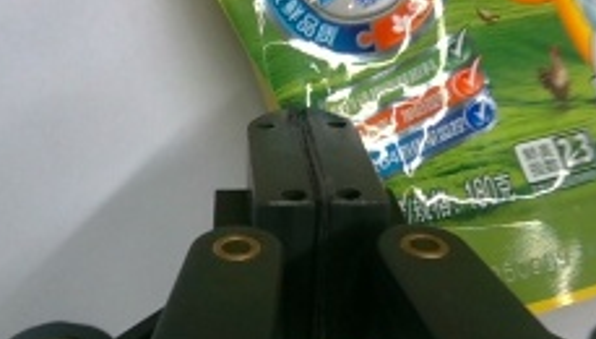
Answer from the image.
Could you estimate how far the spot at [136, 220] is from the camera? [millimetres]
Roughly 108 millimetres.

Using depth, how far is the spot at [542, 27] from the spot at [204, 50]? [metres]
0.074 metres

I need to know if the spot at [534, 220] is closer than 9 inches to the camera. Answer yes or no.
Yes.

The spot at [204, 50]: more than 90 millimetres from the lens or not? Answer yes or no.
Yes.

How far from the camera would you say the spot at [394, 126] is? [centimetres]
I'd say 11.2 centimetres.

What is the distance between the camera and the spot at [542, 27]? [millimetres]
That's 127 millimetres.

